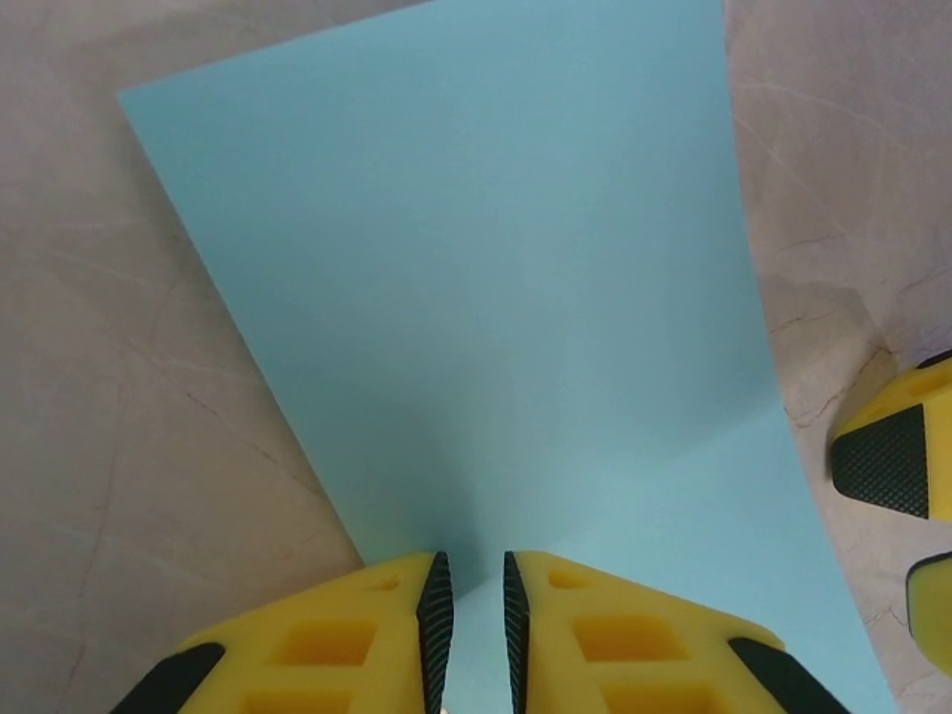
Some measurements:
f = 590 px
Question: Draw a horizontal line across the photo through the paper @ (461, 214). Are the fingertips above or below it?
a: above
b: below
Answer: b

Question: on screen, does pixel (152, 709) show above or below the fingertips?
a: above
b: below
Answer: b

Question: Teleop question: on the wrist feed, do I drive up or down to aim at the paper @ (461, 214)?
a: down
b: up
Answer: b

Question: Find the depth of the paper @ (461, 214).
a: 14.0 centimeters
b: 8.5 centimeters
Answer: b

